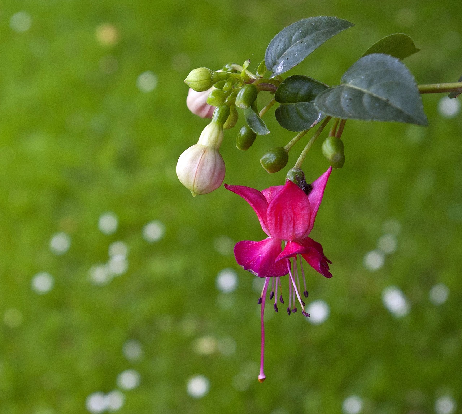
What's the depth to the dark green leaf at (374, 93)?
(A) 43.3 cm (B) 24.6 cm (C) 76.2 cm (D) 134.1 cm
B
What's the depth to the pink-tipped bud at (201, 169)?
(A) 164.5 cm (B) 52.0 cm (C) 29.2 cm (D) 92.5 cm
C
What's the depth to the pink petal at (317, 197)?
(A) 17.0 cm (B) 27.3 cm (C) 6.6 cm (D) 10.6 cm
B
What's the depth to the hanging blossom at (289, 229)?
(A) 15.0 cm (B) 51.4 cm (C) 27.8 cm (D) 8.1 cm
C
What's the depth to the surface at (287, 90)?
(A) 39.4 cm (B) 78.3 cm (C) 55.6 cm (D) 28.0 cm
D
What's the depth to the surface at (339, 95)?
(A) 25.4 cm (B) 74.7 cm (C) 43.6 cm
A
